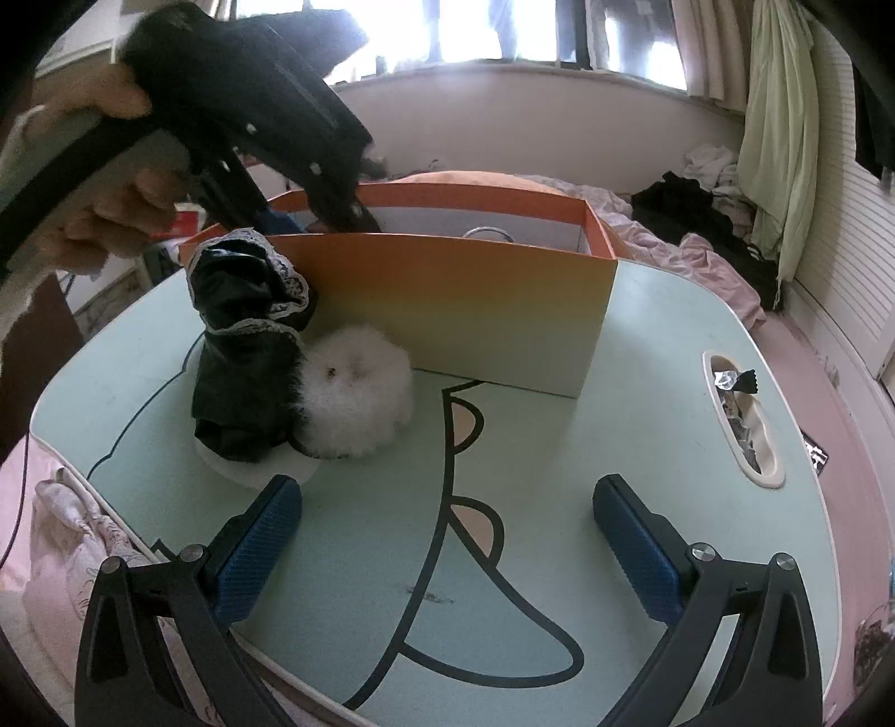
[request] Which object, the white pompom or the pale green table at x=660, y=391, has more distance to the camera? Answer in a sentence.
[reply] It would be the pale green table.
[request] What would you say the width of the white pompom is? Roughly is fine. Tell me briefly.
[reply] Somewhere near 44mm.
